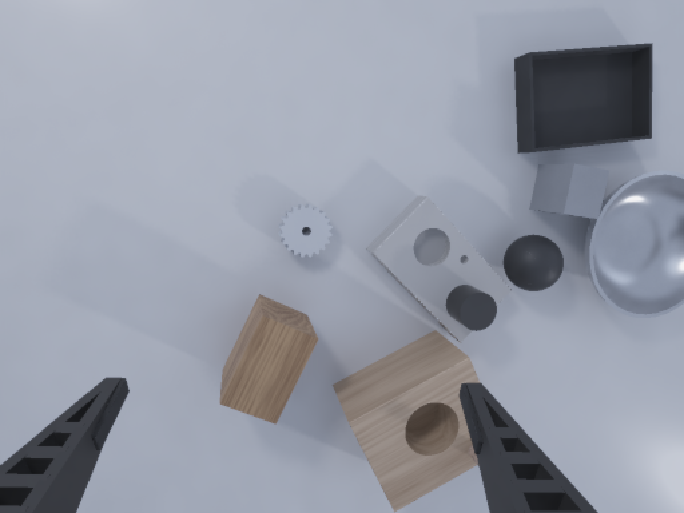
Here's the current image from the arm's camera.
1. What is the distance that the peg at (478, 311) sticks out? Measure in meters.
0.022 metres
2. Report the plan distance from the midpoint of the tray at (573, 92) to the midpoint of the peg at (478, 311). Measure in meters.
0.166 metres
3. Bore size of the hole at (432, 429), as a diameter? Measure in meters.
0.036 metres
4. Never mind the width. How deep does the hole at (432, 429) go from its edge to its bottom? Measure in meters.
0.033 metres
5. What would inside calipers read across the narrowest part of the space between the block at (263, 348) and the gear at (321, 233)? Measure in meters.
0.036 metres
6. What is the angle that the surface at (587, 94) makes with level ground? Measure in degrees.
0 degrees
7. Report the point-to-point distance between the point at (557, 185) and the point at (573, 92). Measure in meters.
0.073 metres
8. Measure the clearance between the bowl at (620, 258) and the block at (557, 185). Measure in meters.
0.007 metres
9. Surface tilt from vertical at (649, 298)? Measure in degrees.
36 degrees
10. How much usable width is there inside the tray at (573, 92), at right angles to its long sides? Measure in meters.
0.060 metres
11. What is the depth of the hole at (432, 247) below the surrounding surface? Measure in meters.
0.008 metres
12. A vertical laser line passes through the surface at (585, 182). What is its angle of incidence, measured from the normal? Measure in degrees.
0 degrees
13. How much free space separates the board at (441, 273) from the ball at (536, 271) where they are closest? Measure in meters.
0.004 metres
